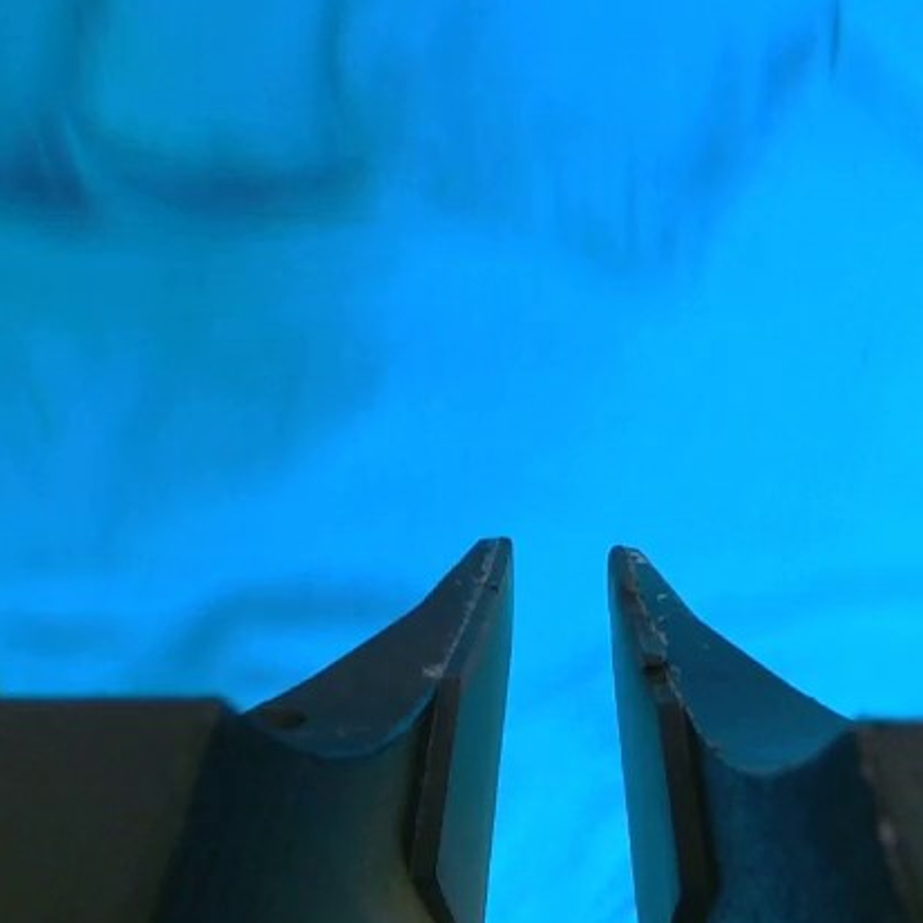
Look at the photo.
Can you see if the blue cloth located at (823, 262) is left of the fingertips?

no

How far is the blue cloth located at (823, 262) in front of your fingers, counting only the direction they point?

about 0.145 m

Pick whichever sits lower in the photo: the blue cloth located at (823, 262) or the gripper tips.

the gripper tips

